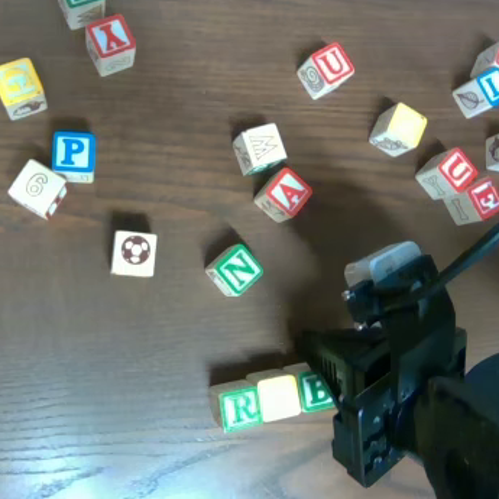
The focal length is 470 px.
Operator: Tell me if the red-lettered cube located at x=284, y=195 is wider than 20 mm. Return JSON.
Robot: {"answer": true}
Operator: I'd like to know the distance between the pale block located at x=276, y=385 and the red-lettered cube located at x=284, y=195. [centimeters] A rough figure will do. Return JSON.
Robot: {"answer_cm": 14}
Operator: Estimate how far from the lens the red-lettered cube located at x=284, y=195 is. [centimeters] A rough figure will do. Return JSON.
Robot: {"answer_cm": 37}
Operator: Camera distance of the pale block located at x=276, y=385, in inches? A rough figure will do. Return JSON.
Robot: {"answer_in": 14}
